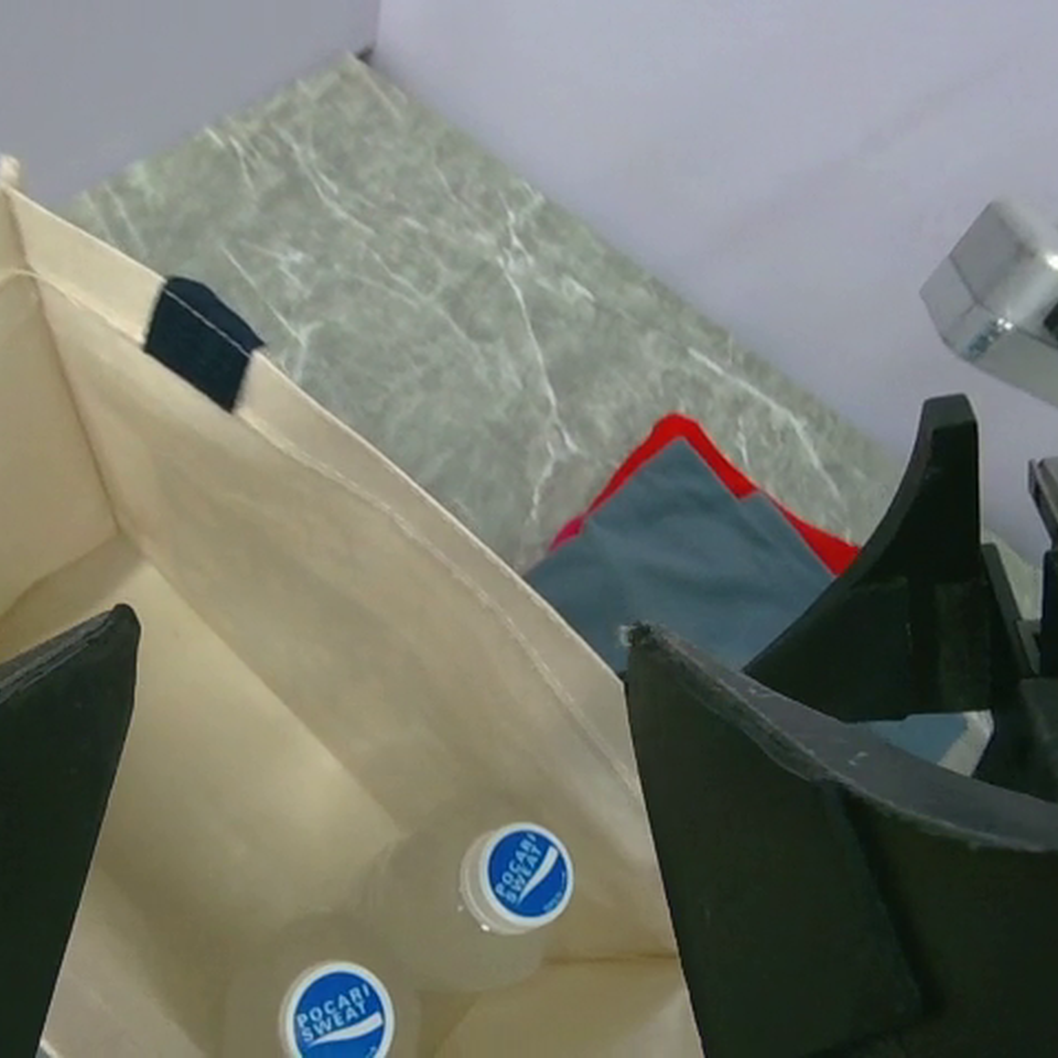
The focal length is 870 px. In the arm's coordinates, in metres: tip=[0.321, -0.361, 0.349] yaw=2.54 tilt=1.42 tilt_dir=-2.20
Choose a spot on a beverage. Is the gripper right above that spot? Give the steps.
Beverage: at (320, 992)
Spot straight below the gripper: (284, 897)
Offset right in the picture ~ 0.004 m
Offset up in the picture ~ -0.050 m
Picture right, in the arm's axes = (cos(yaw), sin(yaw)) = (cos(2.54), sin(2.54)) = (-0.824, 0.566)
Picture up, in the arm's axes = (-sin(yaw), cos(yaw)) = (-0.566, -0.824)
Move = offset right * picture right + offset up * picture up = 0.004 * (-0.824, 0.566) + (-0.050) * (-0.566, -0.824) = (0.025, 0.043) m
Goal = tip + move = (0.321, -0.361) + (0.025, 0.043) = (0.346, -0.318) m
Length of the move = sqrt(0.025**2 + 0.043**2) = 0.050 m
Lined up (within 0.02 m)? 0.050 >= 0.02, so no
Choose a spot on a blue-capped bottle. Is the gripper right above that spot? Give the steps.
Blue-capped bottle: at (463, 902)
Spot straight below the gripper: (284, 897)
Offset right in the picture ~ 0.047 m
Offset up in the picture ~ -0.023 m
Picture right, in the arm's axes = (cos(yaw), sin(yaw)) = (cos(2.54), sin(2.54)) = (-0.824, 0.566)
Picture up, in the arm's axes = (-sin(yaw), cos(yaw)) = (-0.566, -0.824)
Move = offset right * picture right + offset up * picture up = 0.047 * (-0.824, 0.566) + (-0.023) * (-0.566, -0.824) = (-0.026, 0.046) m
Goal = tip + move = (0.321, -0.361) + (-0.026, 0.046) = (0.295, -0.315) m
Length of the move = sqrt((-0.026)**2 + 0.046**2) = 0.053 m
Lined up (within 0.02 m)? 0.053 >= 0.02, so no
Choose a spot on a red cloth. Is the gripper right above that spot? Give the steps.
Red cloth: at (708, 452)
Spot straight below the gripper: (284, 897)
Offset right in the picture ~ 0.238 m
Offset up in the picture ~ 0.261 m
Picture right, in the arm's axes = (cos(yaw), sin(yaw)) = (cos(2.54), sin(2.54)) = (-0.824, 0.566)
Picture up, in the arm's axes = (-sin(yaw), cos(yaw)) = (-0.566, -0.824)
Move = offset right * picture right + offset up * picture up = 0.238 * (-0.824, 0.566) + 0.261 * (-0.566, -0.824) = (-0.344, -0.080) m
Goal = tip + move = (0.321, -0.361) + (-0.344, -0.080) = (-0.023, -0.441) m
Length of the move = sqrt((-0.344)**2 + (-0.080)**2) = 0.353 m
Lined up (within 0.02 m)? 0.353 >= 0.02, so no
